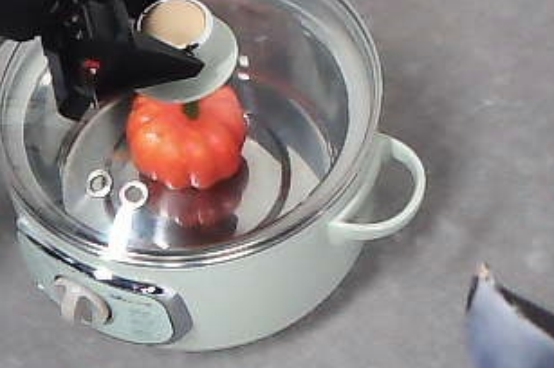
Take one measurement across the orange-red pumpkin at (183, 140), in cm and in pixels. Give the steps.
Physical size ≈ 7.9 cm
Opposite edges: (128, 147), (246, 134)
Apparent size = √((246 − 128)² + (147 − 134)²) = 119 px
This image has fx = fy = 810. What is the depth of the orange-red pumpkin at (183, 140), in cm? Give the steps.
Distance from the camera = focal length × physical size ÷ apparent size = 810 × 7.9 ÷ 119 = 53.8 cm
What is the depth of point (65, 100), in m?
0.433
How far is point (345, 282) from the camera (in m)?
0.566
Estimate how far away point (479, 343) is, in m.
0.126
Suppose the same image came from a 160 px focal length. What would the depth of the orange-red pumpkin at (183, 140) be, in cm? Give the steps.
Distance from the camera = focal length × physical size ÷ apparent size = 160 × 7.9 ÷ 119 = 10.6 cm
